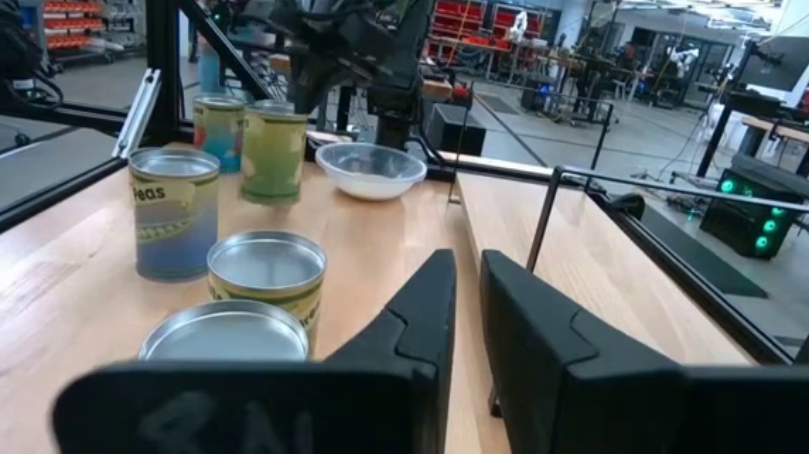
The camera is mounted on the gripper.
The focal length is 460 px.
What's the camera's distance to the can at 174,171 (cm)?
approx. 36.4 cm
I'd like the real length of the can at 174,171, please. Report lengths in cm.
approx. 11.2 cm
